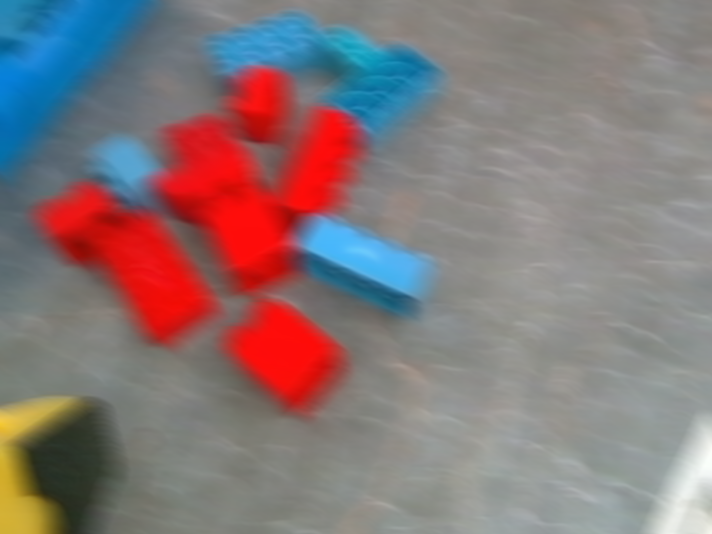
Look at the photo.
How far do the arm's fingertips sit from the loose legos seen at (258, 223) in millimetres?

251

